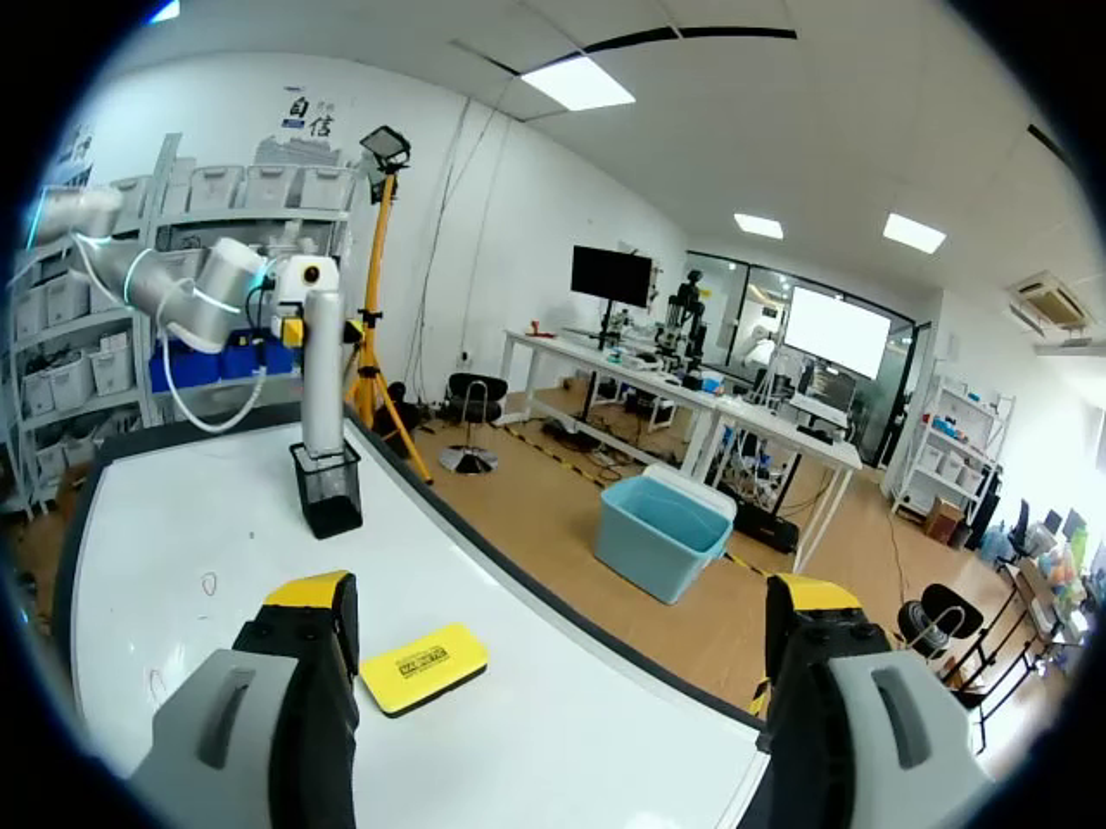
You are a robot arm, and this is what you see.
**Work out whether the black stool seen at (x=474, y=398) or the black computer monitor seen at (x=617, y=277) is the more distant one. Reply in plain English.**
As for the black stool seen at (x=474, y=398) and the black computer monitor seen at (x=617, y=277), the farther away is the black computer monitor.

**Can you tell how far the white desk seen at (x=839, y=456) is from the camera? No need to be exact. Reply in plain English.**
The camera sees the white desk seen at (x=839, y=456) at a depth of 1.29 metres.

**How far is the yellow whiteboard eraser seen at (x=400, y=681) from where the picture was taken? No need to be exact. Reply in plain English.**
The yellow whiteboard eraser seen at (x=400, y=681) lies at roughly 0.21 metres from the camera.

